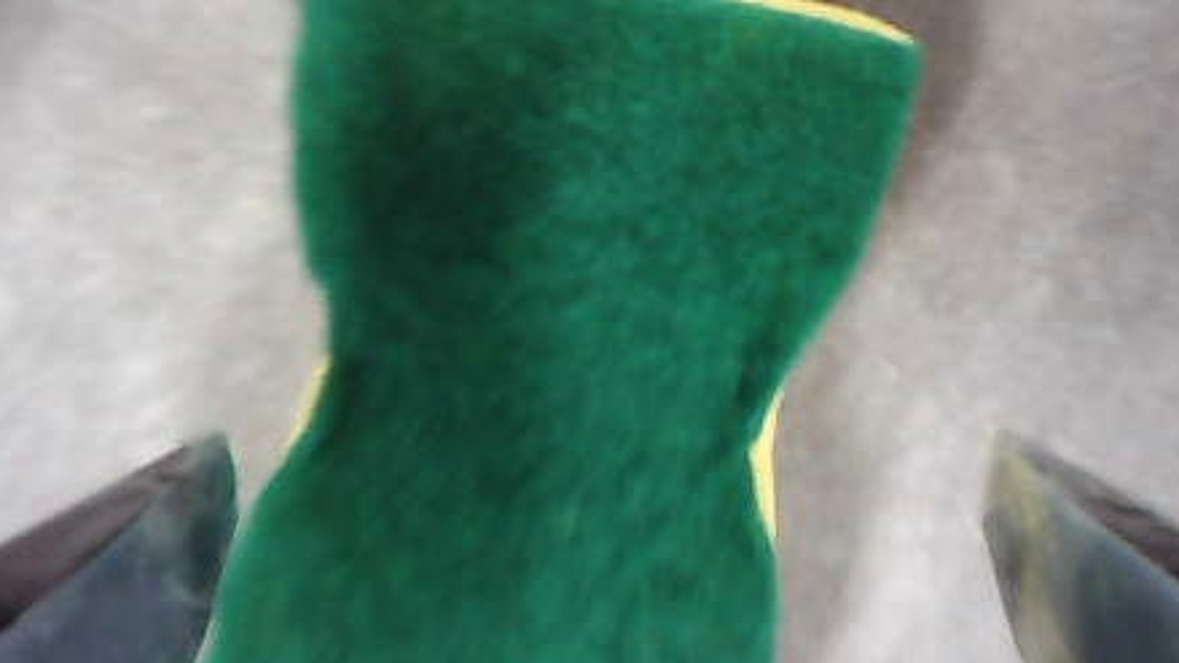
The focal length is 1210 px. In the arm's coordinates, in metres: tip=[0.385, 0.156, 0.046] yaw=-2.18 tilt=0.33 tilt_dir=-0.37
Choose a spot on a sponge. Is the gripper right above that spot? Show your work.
Sponge: pixel (568, 401)
Going straight down, the gripper lands at: (611, 466)
Offset right in the image: about -0.005 m
Offset up in the image: about 0.007 m
Image right, in the arm's axes = (cos(yaw), sin(yaw)) = (cos(-2.18), sin(-2.18)) = (-0.572, -0.820)
Image up, in the arm's axes = (-sin(yaw), cos(yaw)) = (0.820, -0.572)
Move = offset right * image right + offset up * image up = -0.005 * (-0.572, -0.820) + 0.007 * (0.820, -0.572) = (0.009, 0.000) m
Goal = tip + move = (0.385, 0.156) + (0.009, 0.000) = (0.394, 0.156) m
Length of the move = sqrt(0.009^2 + 0.000^2) = 0.009 m
Lined up (within 0.02 m)? 0.009 < 0.02, so yes
